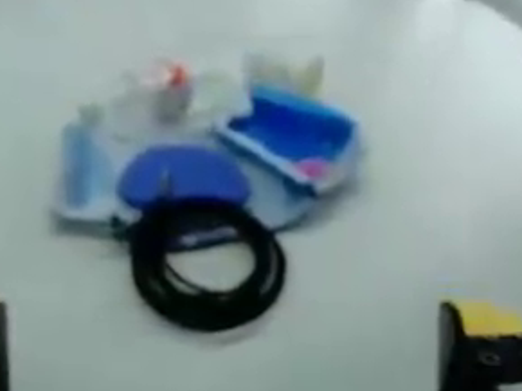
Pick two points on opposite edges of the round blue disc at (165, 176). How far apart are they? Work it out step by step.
Physical size ~ 10.7 cm
Opposite edges: (118, 179), (242, 172)
Size in the image = sqrt((242 - 118)**2 + (179 - 172)**2) = 124 px
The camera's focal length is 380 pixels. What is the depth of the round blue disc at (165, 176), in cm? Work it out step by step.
Distance from the camera = focal length * physical size / size in the image = 380 * 10.7 / 124 = 32.8 cm
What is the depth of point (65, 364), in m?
0.194
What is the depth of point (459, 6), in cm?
138.9
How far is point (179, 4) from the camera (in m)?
0.693
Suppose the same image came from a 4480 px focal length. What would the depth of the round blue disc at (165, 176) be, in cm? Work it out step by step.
Distance from the camera = focal length * physical size / size in the image = 4480 * 10.7 / 124 = 386.6 cm
